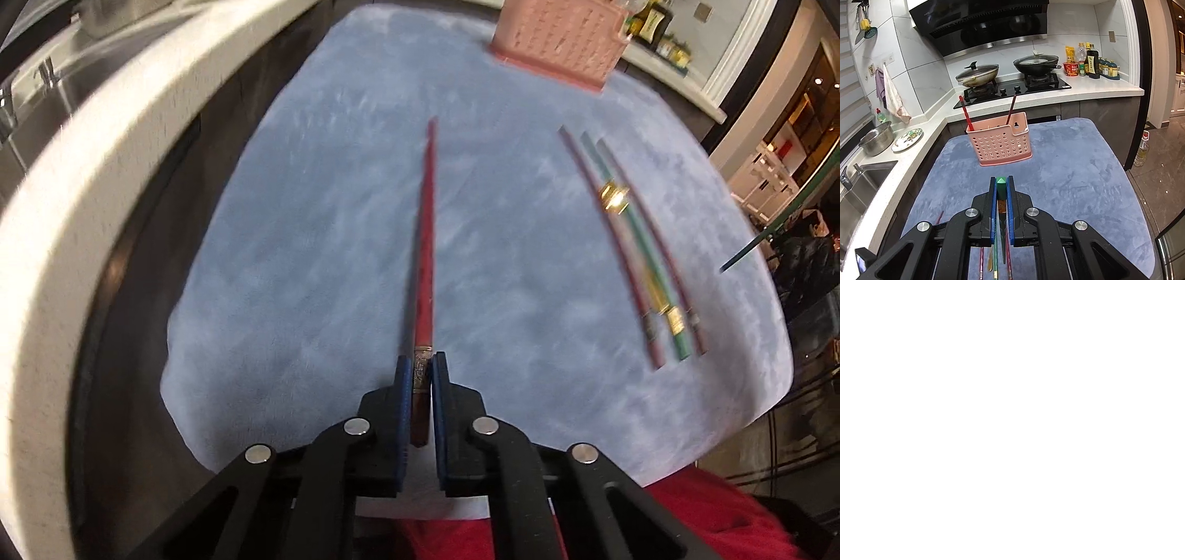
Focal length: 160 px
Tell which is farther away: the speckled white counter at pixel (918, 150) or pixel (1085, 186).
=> The speckled white counter at pixel (918, 150)
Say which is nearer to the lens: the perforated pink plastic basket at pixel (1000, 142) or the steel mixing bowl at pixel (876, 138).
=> The perforated pink plastic basket
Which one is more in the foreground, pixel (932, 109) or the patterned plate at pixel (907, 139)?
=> The patterned plate at pixel (907, 139)
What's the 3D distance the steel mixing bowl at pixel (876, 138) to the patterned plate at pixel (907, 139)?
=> Roughly 20.9 centimetres
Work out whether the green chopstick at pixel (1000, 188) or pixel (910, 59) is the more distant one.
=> Pixel (910, 59)
